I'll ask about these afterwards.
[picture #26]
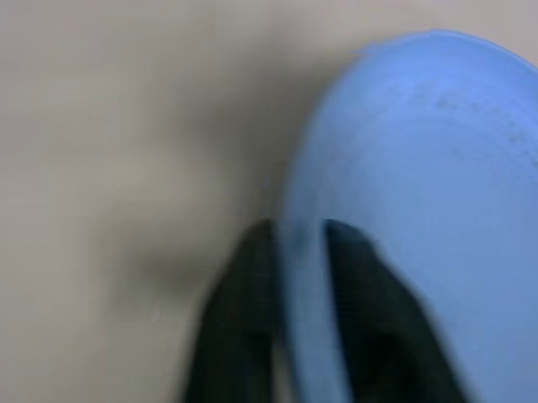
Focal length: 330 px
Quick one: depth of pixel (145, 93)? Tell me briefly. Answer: 10.9 cm or so.
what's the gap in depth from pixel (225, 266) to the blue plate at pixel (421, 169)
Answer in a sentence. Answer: My estimate is 3.3 cm.
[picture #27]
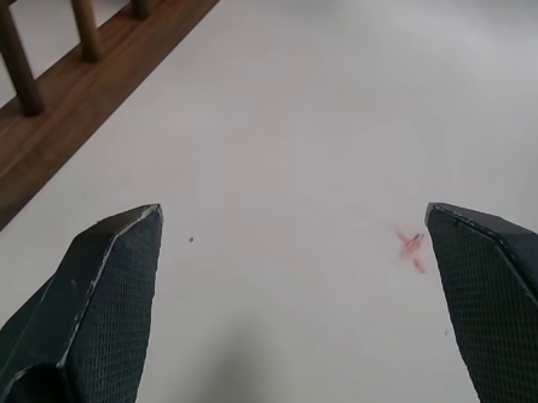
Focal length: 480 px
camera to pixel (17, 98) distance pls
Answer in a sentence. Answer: That's 16.4 cm.
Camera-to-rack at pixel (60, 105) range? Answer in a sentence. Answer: I'd estimate 17.5 cm.
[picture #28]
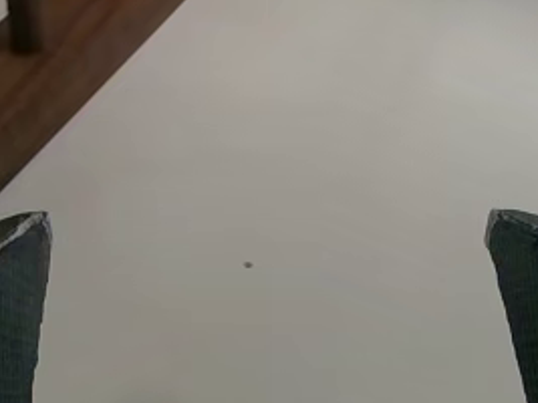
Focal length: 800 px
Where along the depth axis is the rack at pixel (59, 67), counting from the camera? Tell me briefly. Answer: Maybe 18.9 cm.
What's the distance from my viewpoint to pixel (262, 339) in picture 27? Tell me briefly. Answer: Roughly 13.7 cm from the viewpoint.
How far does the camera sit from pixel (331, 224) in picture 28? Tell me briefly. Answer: About 18.2 cm.
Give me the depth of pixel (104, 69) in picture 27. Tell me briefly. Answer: About 19.1 cm from the camera.
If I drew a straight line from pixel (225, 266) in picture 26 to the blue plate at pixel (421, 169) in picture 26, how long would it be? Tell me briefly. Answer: Looks like 8.8 cm.
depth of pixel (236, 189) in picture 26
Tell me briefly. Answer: 10.9 cm from the camera.
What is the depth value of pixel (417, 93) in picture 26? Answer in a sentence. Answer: It's about 13.4 cm away.
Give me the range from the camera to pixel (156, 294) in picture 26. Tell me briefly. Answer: Looks like 9.4 cm.
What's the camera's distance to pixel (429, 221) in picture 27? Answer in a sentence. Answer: I'd say 10.4 cm.
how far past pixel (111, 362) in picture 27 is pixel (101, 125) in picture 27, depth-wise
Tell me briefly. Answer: Roughly 12.2 cm.
